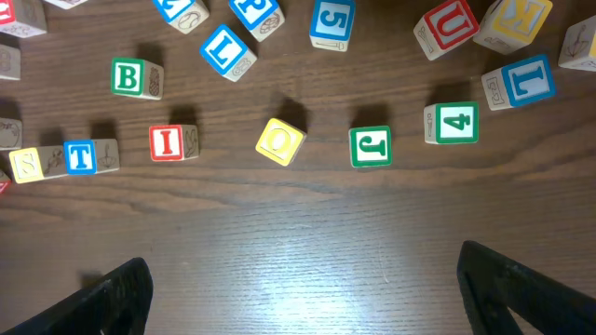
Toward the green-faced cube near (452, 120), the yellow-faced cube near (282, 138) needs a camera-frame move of 5 inches to the right, 0 inches up and 1 inch back.
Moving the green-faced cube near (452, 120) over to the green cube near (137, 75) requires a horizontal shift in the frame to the left.
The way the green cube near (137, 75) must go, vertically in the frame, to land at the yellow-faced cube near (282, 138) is down.
